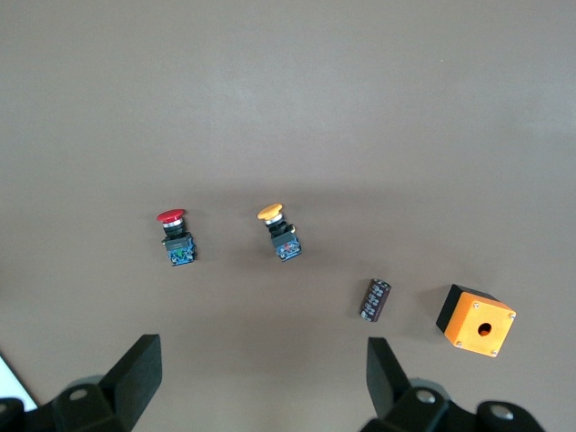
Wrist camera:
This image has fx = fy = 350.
Now find how far pixel (415, 110) is from pixel (405, 302).
(1) 297 mm (2) 180 mm
Answer: (1) 297 mm
Depth estimate for pixel (144, 267), please.
(1) 540 mm (2) 944 mm
Answer: (1) 540 mm
How far is pixel (319, 365) from me, looking through this camera?
(1) 1057 mm (2) 1917 mm (3) 3475 mm (4) 583 mm
Answer: (4) 583 mm
Find which of pixel (415, 110) and pixel (358, 408) lies farther from the camera.
(1) pixel (415, 110) (2) pixel (358, 408)
Answer: (2) pixel (358, 408)
Identify whichever of pixel (360, 36) and pixel (405, 302) lies farther from the camera.
(1) pixel (405, 302) (2) pixel (360, 36)
Answer: (1) pixel (405, 302)
